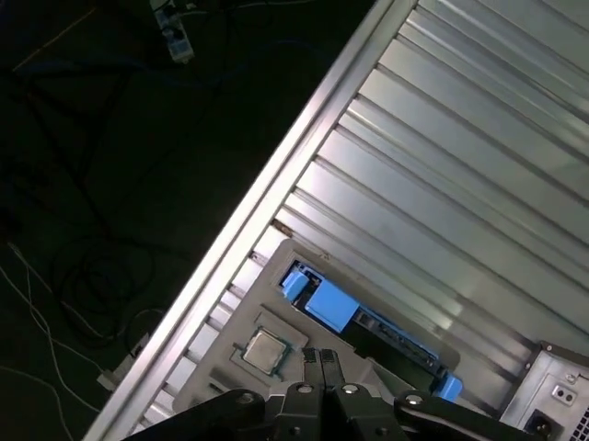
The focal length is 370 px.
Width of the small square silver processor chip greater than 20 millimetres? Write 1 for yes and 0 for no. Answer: 1
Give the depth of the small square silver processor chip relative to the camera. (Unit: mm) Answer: Roughly 348 millimetres from the viewpoint.
